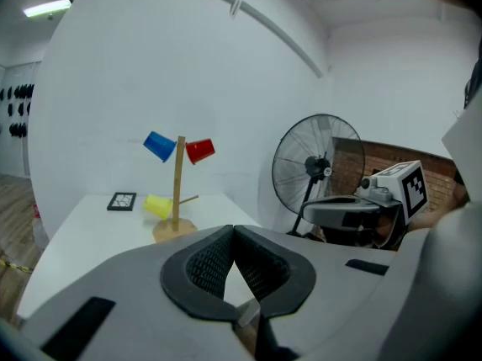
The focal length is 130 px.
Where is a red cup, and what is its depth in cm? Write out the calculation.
Pixel: (199, 150)
Endpoints: (187, 154), (213, 146)
Size in the image = √((213 - 187)² + (154 - 146)²) = 27 px
Real size ≈ 7.8 cm
Depth = focal length · real size / size in the image = 130 · 7.8 / 27 = 37.6 cm
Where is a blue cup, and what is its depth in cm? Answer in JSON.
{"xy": [156, 144], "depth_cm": 31.1}
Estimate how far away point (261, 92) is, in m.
0.833
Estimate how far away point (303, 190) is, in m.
0.948
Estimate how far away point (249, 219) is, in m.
0.594
